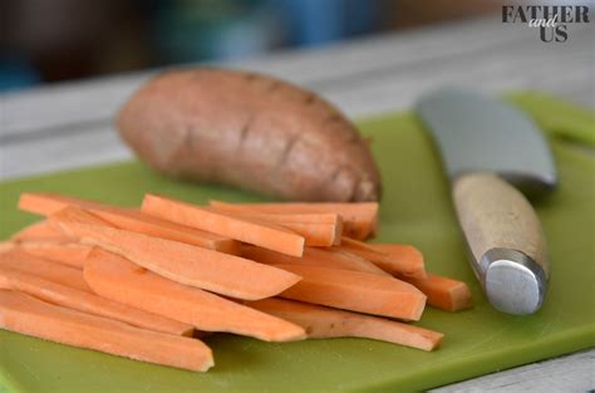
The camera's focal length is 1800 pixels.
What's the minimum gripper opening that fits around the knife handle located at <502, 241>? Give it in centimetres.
It's about 3.4 cm across.
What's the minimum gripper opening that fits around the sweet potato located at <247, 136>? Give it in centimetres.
It's about 6.1 cm across.
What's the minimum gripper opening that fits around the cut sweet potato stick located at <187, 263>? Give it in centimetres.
It's about 1.6 cm across.
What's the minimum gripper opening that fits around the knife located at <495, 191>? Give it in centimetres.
It's about 5.6 cm across.
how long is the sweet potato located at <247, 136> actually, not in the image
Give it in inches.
I'd put the sweet potato located at <247, 136> at 5.6 in.
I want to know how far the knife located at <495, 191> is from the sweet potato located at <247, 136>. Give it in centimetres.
About 14.8 cm apart.
